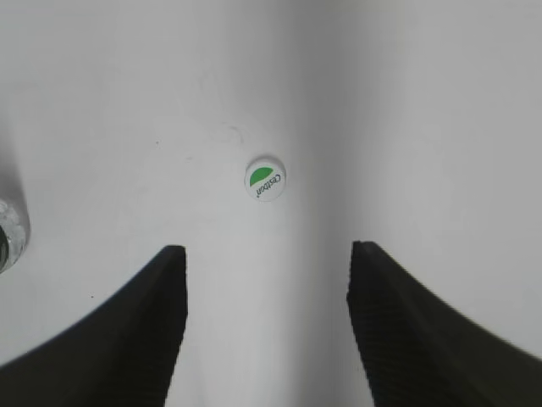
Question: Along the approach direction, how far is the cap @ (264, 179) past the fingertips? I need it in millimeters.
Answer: 177 millimeters

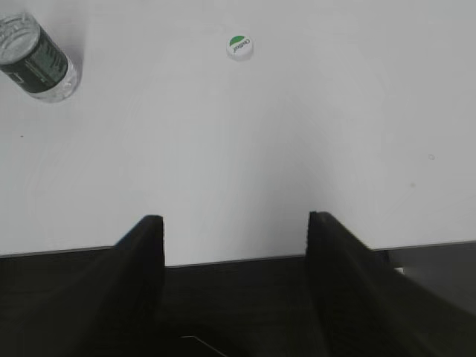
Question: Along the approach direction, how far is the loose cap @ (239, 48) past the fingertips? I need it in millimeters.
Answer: 342 millimeters

